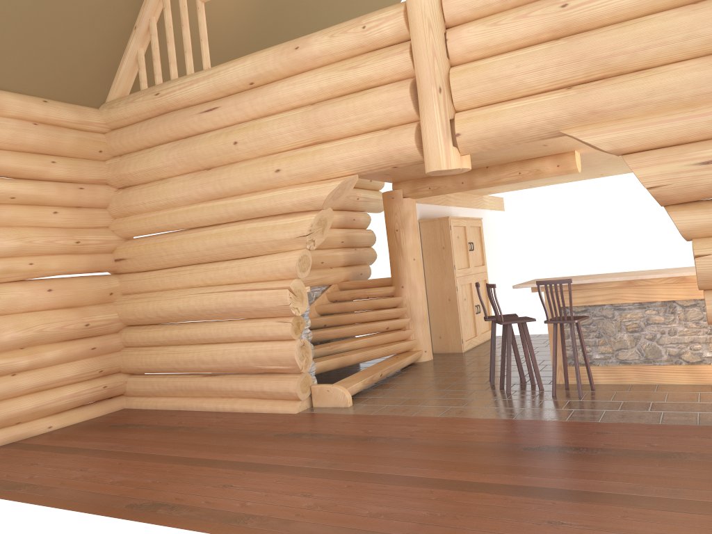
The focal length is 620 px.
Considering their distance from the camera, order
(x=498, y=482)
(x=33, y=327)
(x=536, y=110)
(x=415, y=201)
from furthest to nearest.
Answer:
(x=415, y=201) > (x=33, y=327) > (x=536, y=110) > (x=498, y=482)

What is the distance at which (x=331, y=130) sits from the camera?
7119 mm

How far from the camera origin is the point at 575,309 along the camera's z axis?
295 inches

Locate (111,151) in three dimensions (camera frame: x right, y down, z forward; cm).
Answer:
(-359, -169, 907)

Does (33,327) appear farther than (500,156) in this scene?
No

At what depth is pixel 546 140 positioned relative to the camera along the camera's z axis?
7.87 metres

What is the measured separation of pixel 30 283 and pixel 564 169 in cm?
756

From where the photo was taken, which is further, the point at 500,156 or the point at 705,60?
the point at 500,156

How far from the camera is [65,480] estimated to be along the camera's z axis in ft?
18.8

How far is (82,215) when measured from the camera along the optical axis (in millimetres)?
8651

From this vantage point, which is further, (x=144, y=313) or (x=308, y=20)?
(x=308, y=20)

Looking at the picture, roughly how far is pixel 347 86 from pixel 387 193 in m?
3.49

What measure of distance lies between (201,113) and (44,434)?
4.56m

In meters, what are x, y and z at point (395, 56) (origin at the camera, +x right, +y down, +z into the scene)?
(0.43, -2.28, 6.67)

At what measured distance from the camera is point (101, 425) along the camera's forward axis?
795 cm

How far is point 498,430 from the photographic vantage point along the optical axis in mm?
5896

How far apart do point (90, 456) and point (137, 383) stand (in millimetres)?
2473

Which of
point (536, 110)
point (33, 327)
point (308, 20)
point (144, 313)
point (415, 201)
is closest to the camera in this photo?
point (536, 110)

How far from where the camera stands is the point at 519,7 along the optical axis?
6063 mm

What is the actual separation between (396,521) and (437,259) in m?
7.23

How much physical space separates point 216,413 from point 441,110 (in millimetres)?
4702

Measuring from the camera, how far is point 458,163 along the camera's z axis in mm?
6405

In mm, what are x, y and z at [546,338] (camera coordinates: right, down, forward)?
(3547, 1325, 11461)
